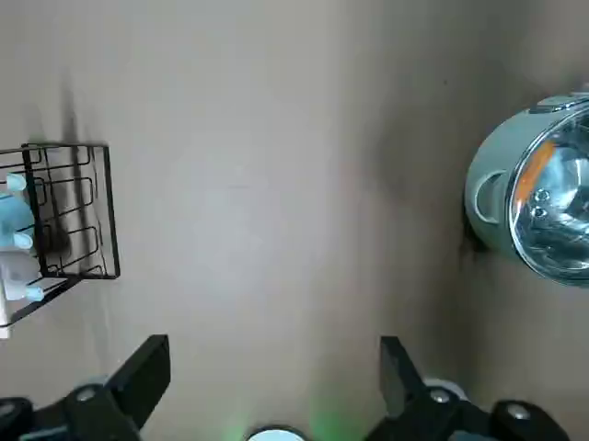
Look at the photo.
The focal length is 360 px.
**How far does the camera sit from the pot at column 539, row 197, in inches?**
approximately 21.4 in

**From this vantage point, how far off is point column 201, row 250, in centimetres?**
approximately 61.2 cm

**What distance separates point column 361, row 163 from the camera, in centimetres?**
approximately 57.4 cm

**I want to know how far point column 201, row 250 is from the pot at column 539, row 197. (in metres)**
approximately 0.548 m

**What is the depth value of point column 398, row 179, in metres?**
approximately 0.579 m

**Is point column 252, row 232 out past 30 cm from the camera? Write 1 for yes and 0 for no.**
1

